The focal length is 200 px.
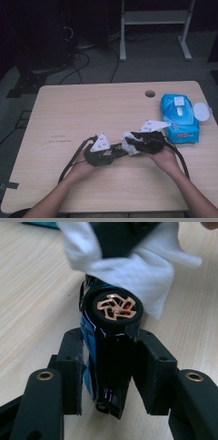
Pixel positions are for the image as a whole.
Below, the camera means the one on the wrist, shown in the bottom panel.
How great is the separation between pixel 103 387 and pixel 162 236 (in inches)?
3.81

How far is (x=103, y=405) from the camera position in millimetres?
93

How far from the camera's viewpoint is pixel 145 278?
11.4cm

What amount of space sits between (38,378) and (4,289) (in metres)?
0.17

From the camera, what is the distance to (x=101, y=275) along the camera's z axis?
0.289 feet

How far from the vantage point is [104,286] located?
90 millimetres

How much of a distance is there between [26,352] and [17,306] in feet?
0.19

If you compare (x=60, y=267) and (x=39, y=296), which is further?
(x=60, y=267)

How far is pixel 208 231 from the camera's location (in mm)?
276

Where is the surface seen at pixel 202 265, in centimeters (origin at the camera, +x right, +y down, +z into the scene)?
(10.0, -7.2, 22.4)

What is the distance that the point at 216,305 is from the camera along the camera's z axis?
0.18 metres

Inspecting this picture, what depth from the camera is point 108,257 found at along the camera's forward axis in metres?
0.11

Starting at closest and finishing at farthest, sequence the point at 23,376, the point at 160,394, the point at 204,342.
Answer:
the point at 160,394
the point at 23,376
the point at 204,342

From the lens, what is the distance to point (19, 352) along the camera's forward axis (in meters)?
0.15

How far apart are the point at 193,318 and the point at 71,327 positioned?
102 mm

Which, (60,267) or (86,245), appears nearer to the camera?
(86,245)

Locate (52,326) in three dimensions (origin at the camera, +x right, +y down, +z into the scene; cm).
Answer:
(-4.9, -0.4, 16.5)
